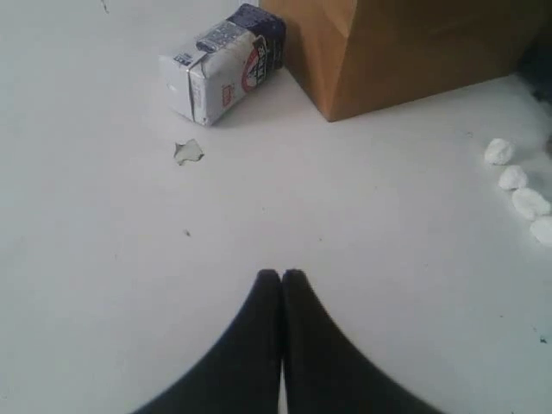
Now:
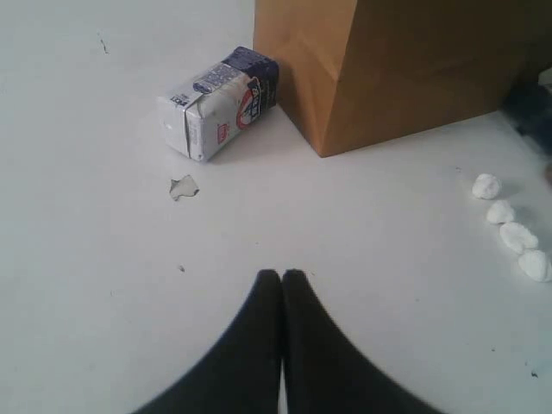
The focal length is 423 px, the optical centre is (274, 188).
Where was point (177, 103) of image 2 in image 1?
[180, 62]
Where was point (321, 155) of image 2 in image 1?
[329, 120]
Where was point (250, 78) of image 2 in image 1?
[256, 37]
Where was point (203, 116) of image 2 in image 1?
[208, 77]
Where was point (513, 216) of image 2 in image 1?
[526, 182]
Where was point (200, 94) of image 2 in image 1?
[204, 53]
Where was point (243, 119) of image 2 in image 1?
[249, 81]
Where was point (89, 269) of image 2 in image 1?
[93, 232]
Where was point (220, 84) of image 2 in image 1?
[224, 43]
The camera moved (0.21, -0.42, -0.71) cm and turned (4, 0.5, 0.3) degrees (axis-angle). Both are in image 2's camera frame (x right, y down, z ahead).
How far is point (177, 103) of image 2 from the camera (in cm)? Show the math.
Match in image 1: (180, 62)
Lens distortion: small
Without the rotation = (180, 62) rotated by (-4, -0.5, -0.3) degrees = (177, 94)
Disparity in y = 94 - 103 = -9 px, too small to triangulate
Depth ≈ 29.9 cm
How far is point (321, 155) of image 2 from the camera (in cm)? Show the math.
Match in image 1: (329, 120)
Lens distortion: small
Without the rotation = (329, 120) rotated by (-4, -0.5, -0.3) degrees = (325, 150)
Disparity in y = 150 - 155 = -5 px, too small to triangulate
Depth ≈ 34.7 cm
